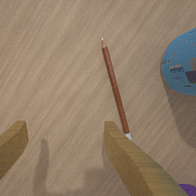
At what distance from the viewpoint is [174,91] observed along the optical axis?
0.645 feet

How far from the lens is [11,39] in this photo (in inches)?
6.28

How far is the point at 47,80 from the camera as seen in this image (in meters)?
0.171

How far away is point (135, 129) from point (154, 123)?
0.026m

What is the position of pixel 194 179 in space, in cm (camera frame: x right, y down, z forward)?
(13.0, 11.1, 21.4)

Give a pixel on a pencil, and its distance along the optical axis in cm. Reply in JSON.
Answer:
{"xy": [115, 89], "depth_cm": 17.8}

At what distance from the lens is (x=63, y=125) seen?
0.179 meters

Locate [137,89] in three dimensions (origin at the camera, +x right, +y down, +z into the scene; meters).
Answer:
(0.048, -0.010, 0.189)

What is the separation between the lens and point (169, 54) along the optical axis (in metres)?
0.173

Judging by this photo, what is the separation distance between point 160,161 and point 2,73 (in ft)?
0.767

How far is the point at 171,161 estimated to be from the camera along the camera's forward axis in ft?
0.675

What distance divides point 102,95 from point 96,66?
3.7 centimetres

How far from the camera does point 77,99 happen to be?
7.03 inches

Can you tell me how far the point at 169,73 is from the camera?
17.4 centimetres
